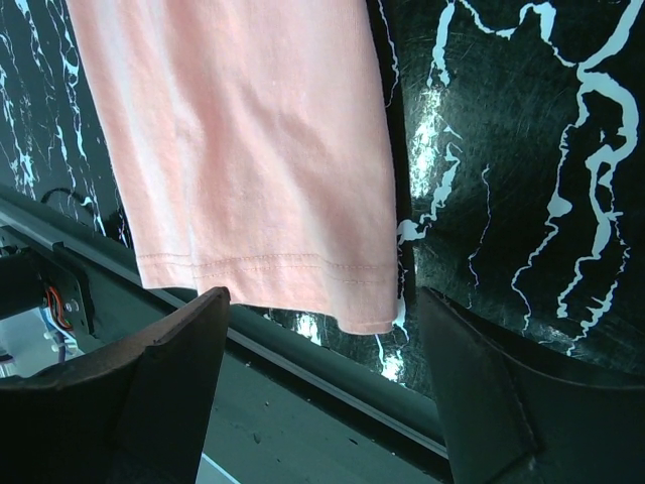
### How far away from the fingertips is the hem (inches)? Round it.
3 inches

